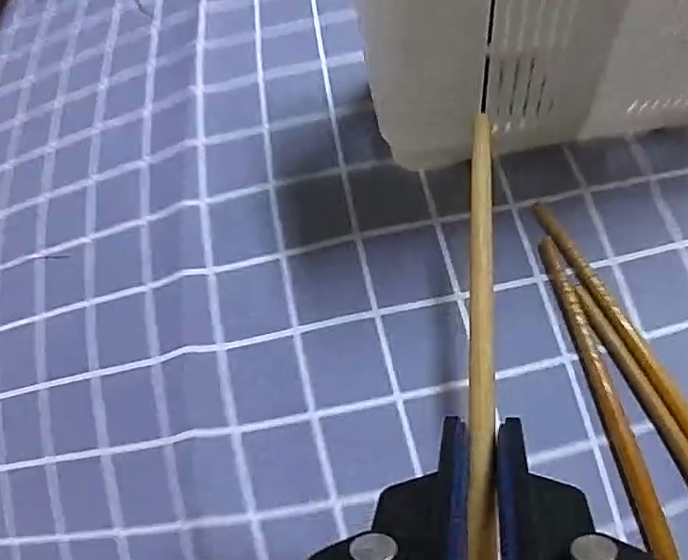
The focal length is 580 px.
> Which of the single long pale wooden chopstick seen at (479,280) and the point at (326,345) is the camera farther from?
point at (326,345)
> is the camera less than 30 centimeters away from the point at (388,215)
Yes
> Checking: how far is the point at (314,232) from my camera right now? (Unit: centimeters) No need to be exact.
20
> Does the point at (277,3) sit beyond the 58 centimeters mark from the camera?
No
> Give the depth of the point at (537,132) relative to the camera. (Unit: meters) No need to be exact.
0.19
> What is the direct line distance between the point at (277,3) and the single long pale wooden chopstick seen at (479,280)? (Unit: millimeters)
180
